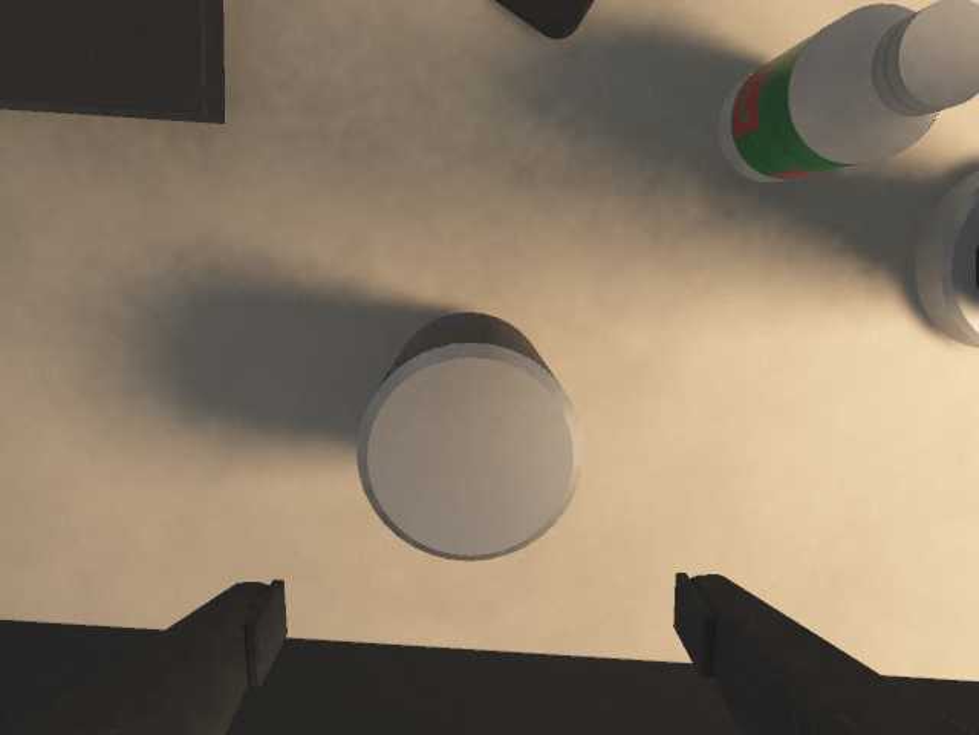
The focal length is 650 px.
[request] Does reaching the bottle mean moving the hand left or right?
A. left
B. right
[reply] B
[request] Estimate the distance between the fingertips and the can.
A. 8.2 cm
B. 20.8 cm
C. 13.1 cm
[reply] A
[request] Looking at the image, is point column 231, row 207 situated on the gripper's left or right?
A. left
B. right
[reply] A
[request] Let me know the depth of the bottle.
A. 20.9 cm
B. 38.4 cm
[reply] A
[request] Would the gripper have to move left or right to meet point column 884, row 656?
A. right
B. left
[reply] A
